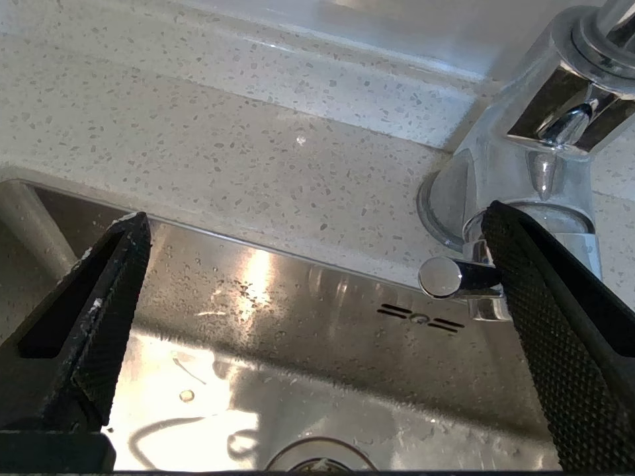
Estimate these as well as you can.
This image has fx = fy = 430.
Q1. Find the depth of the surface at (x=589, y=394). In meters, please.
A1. around 0.076 metres

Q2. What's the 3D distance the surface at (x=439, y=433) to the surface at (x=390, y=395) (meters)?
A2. around 0.053 metres

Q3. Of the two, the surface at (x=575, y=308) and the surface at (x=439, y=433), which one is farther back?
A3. the surface at (x=439, y=433)

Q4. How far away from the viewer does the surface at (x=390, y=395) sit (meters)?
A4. around 0.388 metres

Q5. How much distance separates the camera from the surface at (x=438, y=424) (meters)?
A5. around 0.390 metres

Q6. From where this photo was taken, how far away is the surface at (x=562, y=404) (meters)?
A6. around 0.084 metres

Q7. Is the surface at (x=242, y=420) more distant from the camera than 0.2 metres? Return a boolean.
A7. true

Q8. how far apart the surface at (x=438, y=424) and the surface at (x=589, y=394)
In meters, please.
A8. around 0.349 metres

